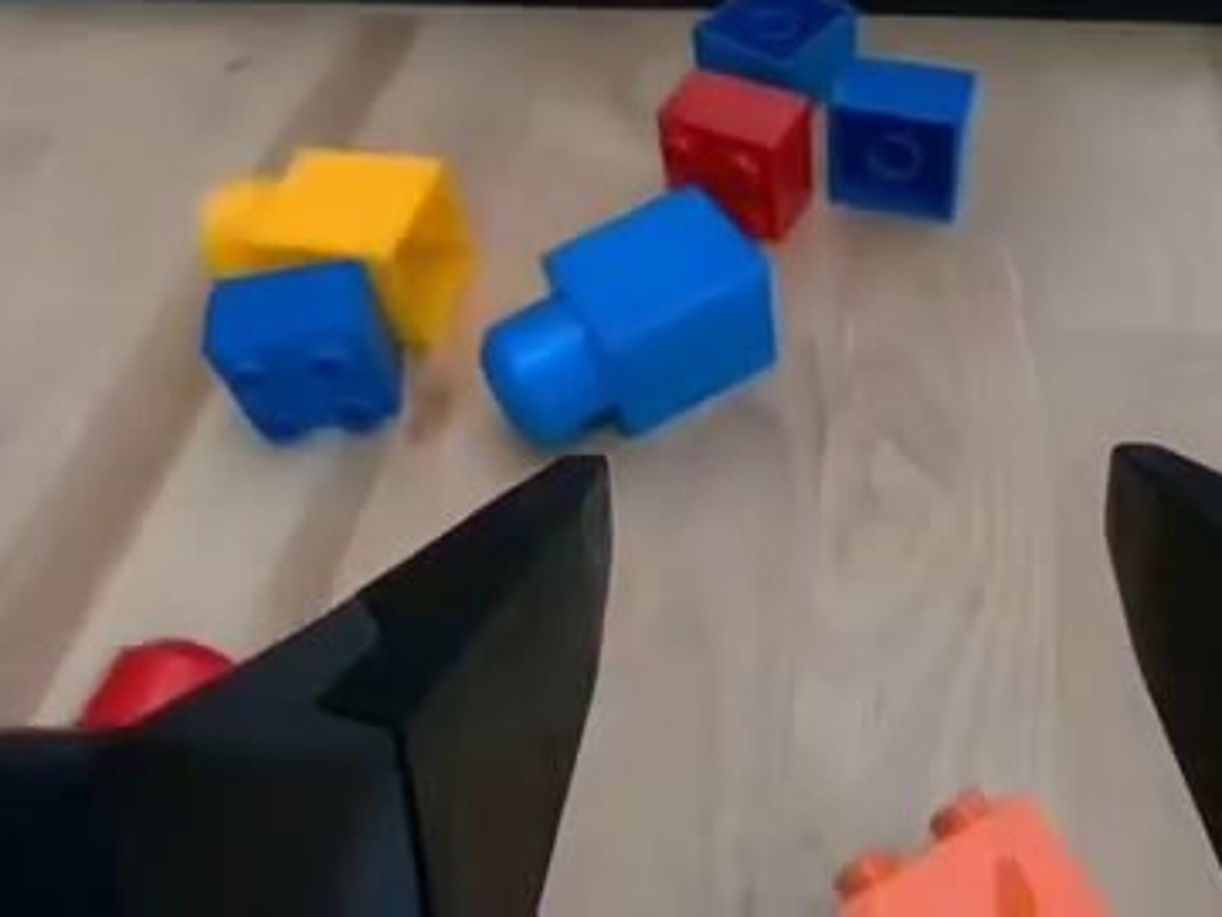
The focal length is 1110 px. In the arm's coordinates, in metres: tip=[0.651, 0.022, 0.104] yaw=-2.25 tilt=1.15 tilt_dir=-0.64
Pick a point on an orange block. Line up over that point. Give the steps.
Orange block: at (989, 860)
Going straight down, the gripper lands at: (861, 850)
Error right in the image: about 0.016 m
Error up in the image: about -0.012 m
Image right, in the arm's axes = (cos(yaw), sin(yaw)) = (cos(-2.25), sin(-2.25)) = (-0.628, -0.778)
Image up, in the arm's axes = (-sin(yaw), cos(yaw)) = (0.778, -0.628)
Move = error right * image right + error up * image up = 0.016 * (-0.628, -0.778) + (-0.012) * (0.778, -0.628) = (-0.019, -0.005) m
Goal = tip + move = (0.651, 0.022) + (-0.019, -0.005) = (0.632, 0.017) m
Distance to move = sqrt((-0.019)^2 + (-0.005)^2) = 0.01965 m
Lined up already (within 0.02 m)? 0.01965 < 0.02, so yes
